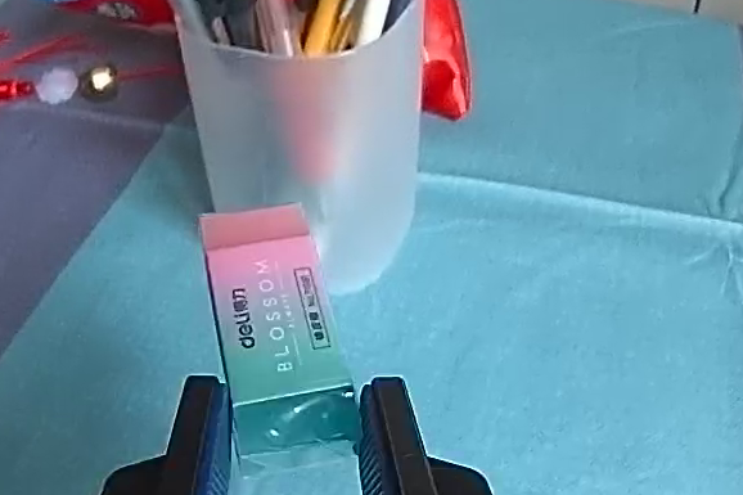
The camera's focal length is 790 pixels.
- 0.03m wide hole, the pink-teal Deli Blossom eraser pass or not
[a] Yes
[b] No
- a
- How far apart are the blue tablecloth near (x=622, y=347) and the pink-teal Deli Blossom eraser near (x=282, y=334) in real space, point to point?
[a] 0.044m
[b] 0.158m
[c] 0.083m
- b
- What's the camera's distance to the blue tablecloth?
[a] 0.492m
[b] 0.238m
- b
